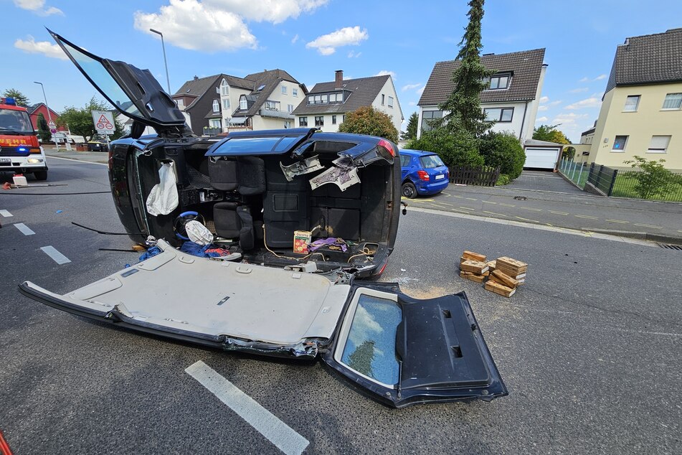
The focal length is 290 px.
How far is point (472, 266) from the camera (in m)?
4.148
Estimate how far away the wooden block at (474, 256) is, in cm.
430.5
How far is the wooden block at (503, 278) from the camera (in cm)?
385.5
